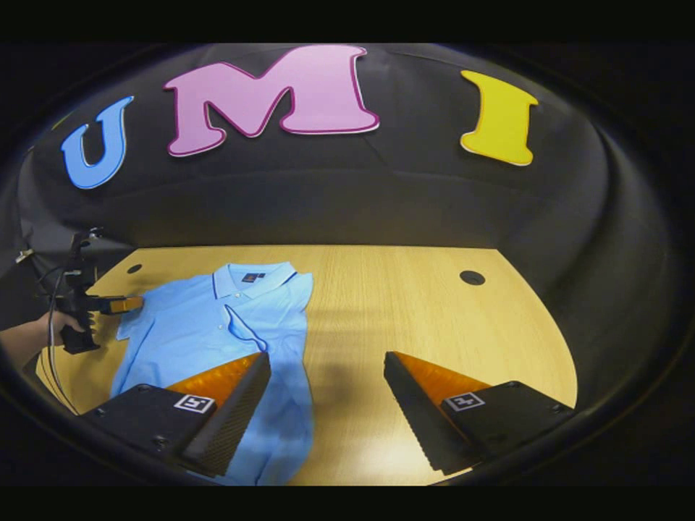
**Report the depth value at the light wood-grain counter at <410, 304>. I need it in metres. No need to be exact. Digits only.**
0.37

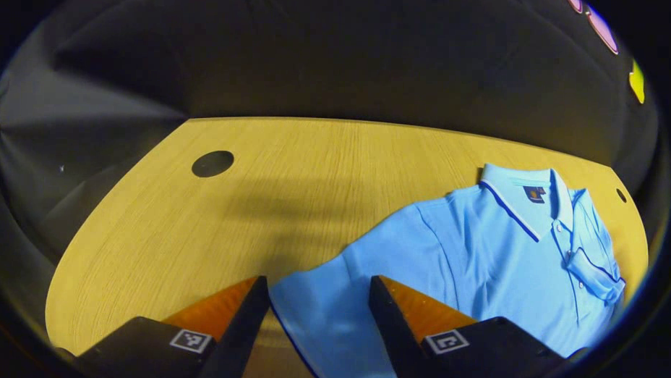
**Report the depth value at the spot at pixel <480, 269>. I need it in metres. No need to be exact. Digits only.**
0.16

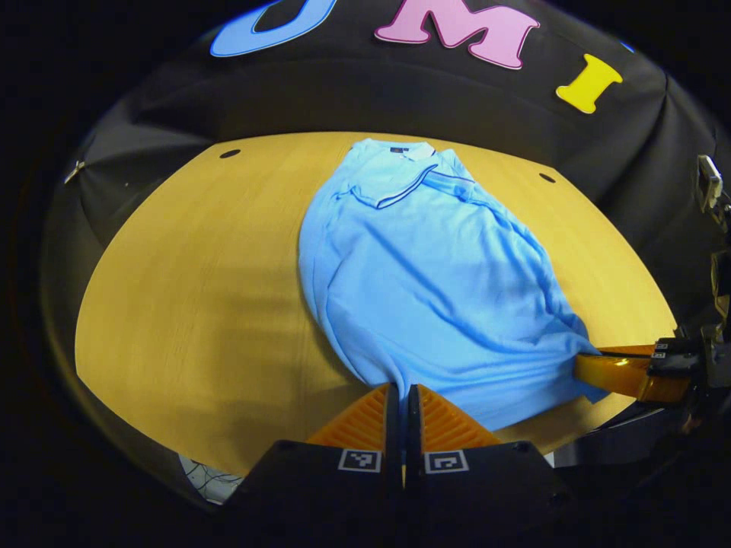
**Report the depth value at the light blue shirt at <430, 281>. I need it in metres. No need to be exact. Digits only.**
0.23

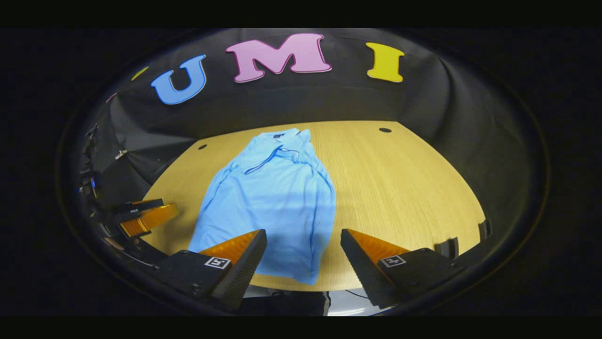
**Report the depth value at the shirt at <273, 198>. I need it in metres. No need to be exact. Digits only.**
0.33

